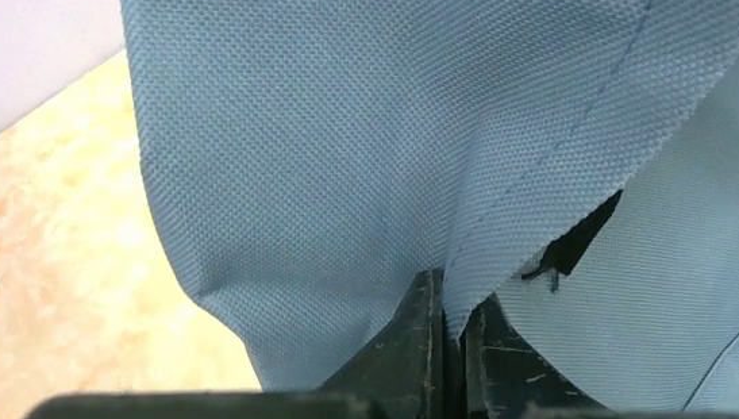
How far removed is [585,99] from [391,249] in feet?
0.189

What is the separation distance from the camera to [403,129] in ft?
0.401

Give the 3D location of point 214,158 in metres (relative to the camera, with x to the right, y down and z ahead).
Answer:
(-0.031, -0.010, 0.126)

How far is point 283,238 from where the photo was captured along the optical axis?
13.4 centimetres

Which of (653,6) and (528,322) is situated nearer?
(653,6)

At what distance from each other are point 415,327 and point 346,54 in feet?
0.180

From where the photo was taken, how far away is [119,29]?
0.664m

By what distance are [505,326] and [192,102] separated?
0.245ft

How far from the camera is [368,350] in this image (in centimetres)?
9.5

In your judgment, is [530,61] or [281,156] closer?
[530,61]

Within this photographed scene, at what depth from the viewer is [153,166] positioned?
0.415 ft

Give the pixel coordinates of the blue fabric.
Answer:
(414,95)

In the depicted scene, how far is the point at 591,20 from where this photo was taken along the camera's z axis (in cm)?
9.1

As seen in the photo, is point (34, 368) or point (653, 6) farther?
point (34, 368)

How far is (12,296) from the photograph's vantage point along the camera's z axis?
0.553 meters

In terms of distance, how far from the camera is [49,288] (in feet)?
1.796

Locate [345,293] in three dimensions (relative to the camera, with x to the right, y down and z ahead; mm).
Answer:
(-5, 20, 142)

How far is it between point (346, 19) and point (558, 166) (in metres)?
0.050
